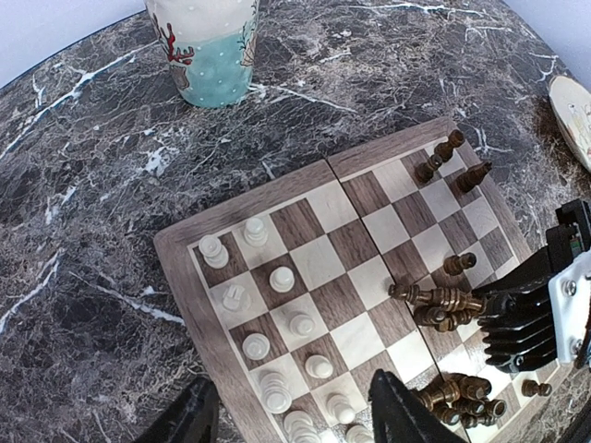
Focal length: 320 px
What's the lateral misalignment of the dark pawn at (x=473, y=177) relative to the jaws, in cm?
14.7 right

Which is more near to the fingers, the cup or the board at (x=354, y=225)?
board

camera to the dark pawn at (x=473, y=177) distance pls
I need it in cm. Digits only.
22.5

